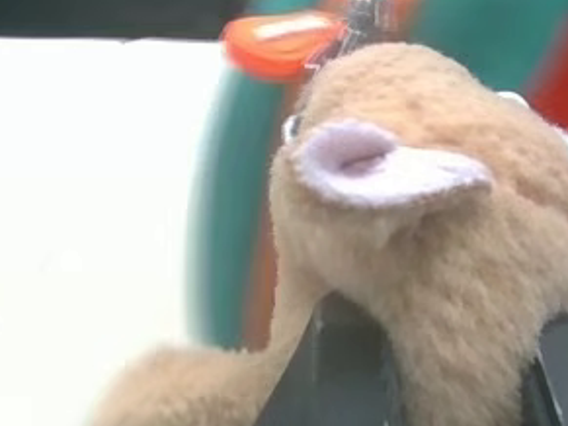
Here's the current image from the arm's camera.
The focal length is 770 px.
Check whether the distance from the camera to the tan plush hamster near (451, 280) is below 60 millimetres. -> No
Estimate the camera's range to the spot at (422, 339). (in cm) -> 7.3
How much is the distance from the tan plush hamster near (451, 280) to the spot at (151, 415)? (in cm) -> 4.2
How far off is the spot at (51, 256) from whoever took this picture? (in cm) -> 46.9
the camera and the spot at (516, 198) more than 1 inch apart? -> Yes
